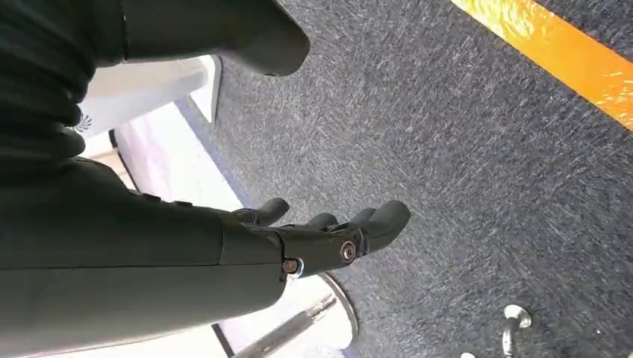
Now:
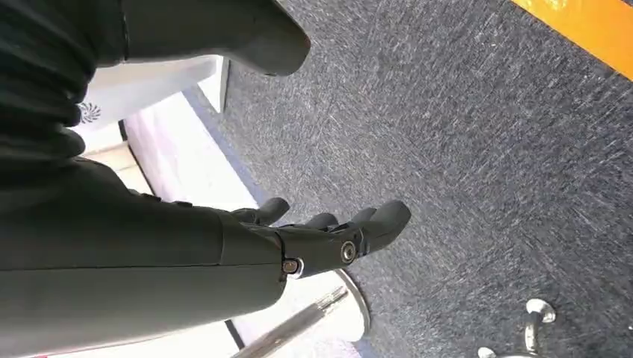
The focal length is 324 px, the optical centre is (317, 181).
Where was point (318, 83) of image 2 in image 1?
[307, 96]
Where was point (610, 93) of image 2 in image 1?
[573, 113]
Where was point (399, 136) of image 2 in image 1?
[384, 149]
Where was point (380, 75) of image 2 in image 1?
[365, 90]
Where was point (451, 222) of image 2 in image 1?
[434, 232]
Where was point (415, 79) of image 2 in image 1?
[398, 95]
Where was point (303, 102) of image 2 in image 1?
[292, 114]
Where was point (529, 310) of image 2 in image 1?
[507, 316]
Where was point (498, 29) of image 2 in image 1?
[473, 51]
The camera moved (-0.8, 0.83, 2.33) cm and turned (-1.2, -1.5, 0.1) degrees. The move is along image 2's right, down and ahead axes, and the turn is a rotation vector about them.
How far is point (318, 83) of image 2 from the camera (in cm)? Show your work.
In image 1: (307, 96)
Lens distortion: small
Corrected for the turn = (307, 96) rotated by (1.2, 1.5, -0.1) degrees = (315, 89)
Disparity in y = 89 − 83 = 6 px, too small to triangulate
Depth ≈ 79.9 cm
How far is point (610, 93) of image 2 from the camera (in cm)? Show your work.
In image 1: (573, 113)
Lens distortion: small
Corrected for the turn = (573, 113) rotated by (1.2, 1.5, -0.1) degrees = (588, 104)
Disparity in x = 588 − 610 = -22 px
Pixels from centre = 588 − 317 = 271 px
Depth = (focal length × move right − pixels from centre × move ahead) ÷ disparity = (324 × (-0.8) − 271 × 2.33) ÷ (-22) = (-259.2 − 631.43) ÷ (-22) = -890.63 ÷ (-22) = 40.5 cm
